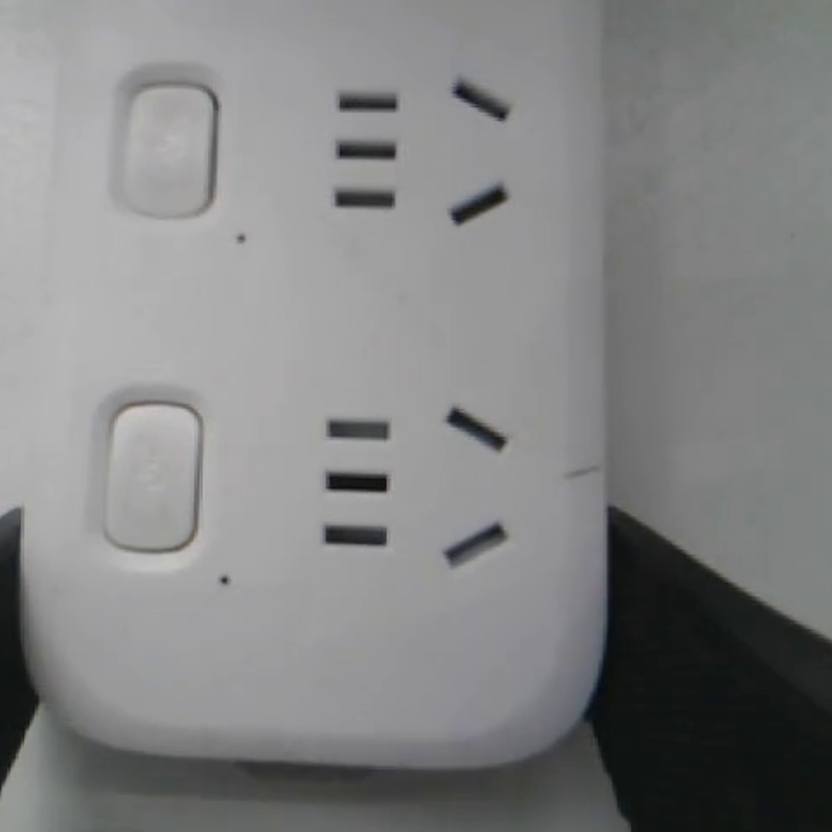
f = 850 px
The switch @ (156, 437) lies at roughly 0.099m from the camera.
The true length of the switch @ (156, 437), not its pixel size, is 0.017m.
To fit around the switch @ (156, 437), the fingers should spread 0.010m.
